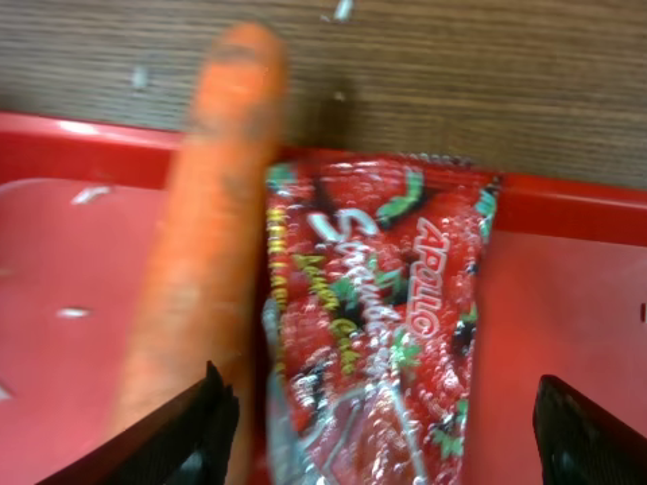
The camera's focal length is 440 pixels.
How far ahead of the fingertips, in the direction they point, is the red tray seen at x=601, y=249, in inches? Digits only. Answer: 1.8
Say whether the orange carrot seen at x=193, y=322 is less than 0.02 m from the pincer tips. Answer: No.
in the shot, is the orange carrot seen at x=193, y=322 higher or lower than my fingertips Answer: Higher.
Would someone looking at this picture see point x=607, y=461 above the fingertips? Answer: No.
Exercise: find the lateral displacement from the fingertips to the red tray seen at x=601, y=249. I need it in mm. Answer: 66 right
